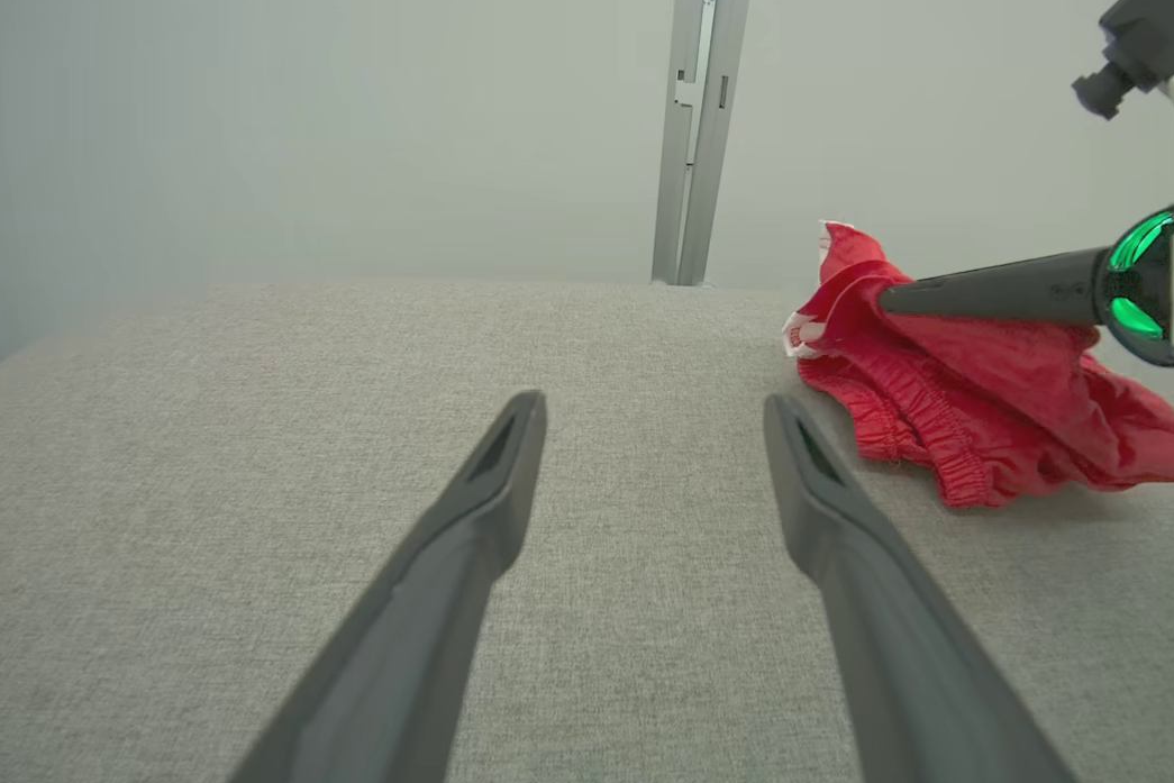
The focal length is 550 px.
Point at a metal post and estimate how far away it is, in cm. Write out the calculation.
Pixel: (699, 131)
Edge pixels: (663, 135), (726, 142)
Size in the image = √((726 - 663)² + (142 - 135)²) = 63 px
Actual size ≈ 7.9 cm
Depth = focal length × actual size / size in the image = 550 × 7.9 / 63 = 69.0 cm
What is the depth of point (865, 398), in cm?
26.9
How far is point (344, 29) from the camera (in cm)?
58.7
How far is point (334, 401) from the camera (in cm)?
28.8
